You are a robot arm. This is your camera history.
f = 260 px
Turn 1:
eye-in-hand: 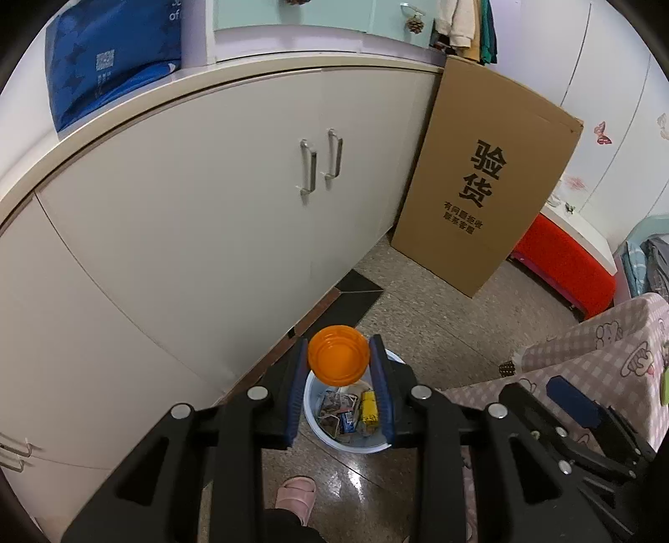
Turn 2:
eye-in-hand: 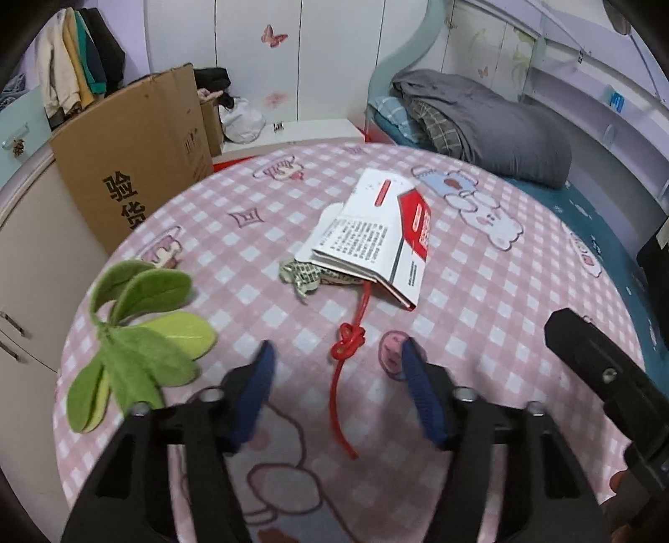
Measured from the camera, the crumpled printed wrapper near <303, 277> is 0.150 m away.
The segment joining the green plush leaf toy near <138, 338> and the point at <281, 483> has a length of 0.104 m.
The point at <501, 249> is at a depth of 0.191 m.
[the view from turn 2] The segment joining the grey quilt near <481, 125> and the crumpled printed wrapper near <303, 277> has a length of 0.966 m.
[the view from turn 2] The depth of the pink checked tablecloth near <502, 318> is 0.150 m.
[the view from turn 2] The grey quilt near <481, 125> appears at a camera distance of 0.710 m.
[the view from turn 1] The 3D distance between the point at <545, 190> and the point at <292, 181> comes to 0.726 m.
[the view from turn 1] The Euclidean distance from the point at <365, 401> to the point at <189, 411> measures 0.674 m.
